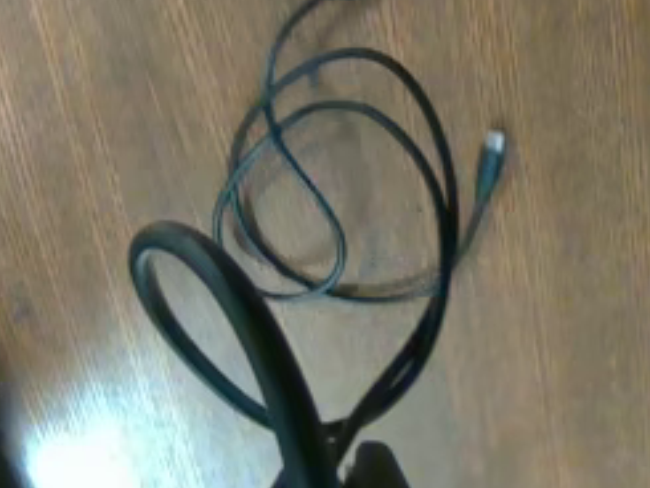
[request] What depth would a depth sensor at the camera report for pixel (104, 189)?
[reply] 34.9 centimetres
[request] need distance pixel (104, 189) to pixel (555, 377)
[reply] 21.4 centimetres
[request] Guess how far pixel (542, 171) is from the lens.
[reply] 35.1 centimetres
